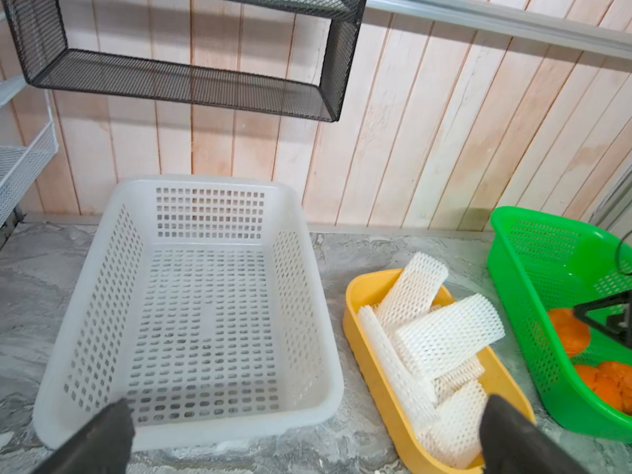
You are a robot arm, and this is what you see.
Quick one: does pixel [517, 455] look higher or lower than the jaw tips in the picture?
Pixel [517, 455] is lower in the picture.
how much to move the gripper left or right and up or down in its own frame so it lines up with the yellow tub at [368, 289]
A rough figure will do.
To line the gripper up with the yellow tub at [368, 289] in its own frame, it should move 9 cm right and 24 cm down.
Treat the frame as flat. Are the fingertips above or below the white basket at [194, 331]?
In the frame, the fingertips are below the white basket at [194, 331].
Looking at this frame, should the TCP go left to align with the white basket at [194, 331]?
Yes
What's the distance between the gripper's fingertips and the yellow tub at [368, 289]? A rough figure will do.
Measured from the fingertips, the yellow tub at [368, 289] is 43 cm away.
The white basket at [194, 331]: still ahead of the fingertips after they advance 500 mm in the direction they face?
No
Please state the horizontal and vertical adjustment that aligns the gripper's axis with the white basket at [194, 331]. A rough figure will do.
The in-plane displacement from the gripper axis to the white basket at [194, 331] amounts to 14 cm left and 25 cm down.
